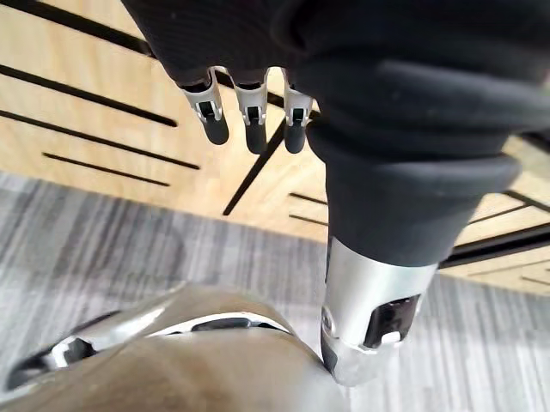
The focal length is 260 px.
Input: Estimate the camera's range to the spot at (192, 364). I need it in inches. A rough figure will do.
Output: Around 5 in.
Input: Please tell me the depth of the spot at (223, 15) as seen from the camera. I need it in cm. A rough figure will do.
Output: Around 6 cm.
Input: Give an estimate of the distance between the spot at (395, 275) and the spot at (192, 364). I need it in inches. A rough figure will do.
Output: Around 4 in.
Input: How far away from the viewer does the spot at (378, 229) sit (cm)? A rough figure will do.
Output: Around 8 cm.
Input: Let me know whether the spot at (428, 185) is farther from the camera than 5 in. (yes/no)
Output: No.
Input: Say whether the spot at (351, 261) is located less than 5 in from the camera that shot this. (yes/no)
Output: Yes.
